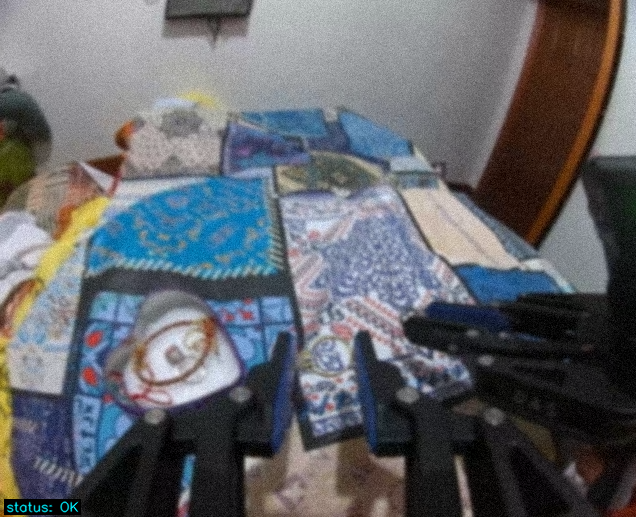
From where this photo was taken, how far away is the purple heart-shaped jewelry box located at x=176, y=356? Depth: 16.8 centimetres.
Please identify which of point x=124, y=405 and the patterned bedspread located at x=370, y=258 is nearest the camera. Closer: point x=124, y=405
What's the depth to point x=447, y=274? Estimated at 25.3 centimetres.
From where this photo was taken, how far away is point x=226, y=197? Point x=226, y=197 sits about 38.1 centimetres away.
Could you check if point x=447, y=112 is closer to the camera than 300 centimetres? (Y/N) Y
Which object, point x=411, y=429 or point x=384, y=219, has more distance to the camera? That would be point x=384, y=219.
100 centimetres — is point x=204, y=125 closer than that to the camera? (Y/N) Y
